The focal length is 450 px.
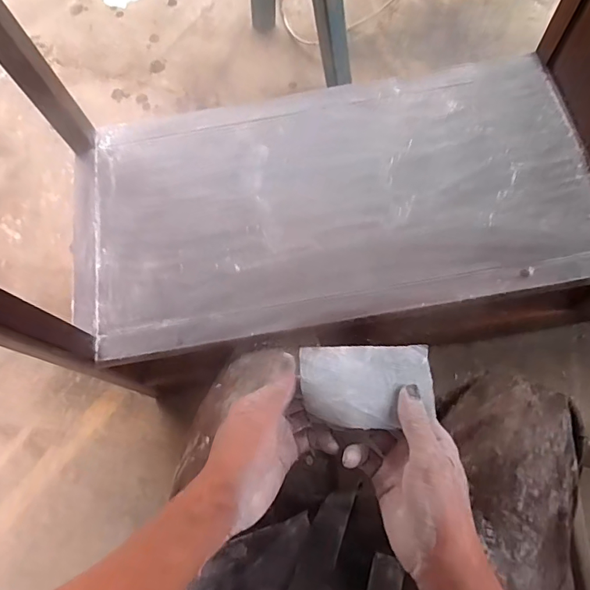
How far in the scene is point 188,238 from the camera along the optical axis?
0.588 m

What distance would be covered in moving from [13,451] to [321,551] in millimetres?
648

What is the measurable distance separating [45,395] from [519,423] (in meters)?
0.777

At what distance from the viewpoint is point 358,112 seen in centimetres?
63.7

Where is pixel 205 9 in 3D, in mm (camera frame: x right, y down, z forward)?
(-222, -707, 1118)

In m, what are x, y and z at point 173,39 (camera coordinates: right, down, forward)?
(-0.294, -0.615, 1.091)

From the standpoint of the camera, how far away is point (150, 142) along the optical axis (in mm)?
641

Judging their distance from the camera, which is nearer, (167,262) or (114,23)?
(167,262)

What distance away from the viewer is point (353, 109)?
2.096ft

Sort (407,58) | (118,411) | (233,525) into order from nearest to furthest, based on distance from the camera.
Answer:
1. (233,525)
2. (118,411)
3. (407,58)

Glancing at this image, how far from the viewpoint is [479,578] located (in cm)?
30.6

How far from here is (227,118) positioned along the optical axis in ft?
2.132

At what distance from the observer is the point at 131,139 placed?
647 millimetres

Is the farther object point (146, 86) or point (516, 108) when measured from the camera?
point (146, 86)

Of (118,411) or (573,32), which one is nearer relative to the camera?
(573,32)

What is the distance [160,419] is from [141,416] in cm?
3.3

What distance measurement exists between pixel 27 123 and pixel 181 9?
1.534ft

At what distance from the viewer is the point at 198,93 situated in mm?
1036

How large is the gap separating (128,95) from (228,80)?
22.9 centimetres

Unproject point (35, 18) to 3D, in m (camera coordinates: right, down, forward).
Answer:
(-0.636, -0.679, 1.110)

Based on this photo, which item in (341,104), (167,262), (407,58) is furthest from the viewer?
(407,58)

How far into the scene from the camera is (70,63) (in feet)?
3.532

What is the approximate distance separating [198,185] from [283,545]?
442 millimetres
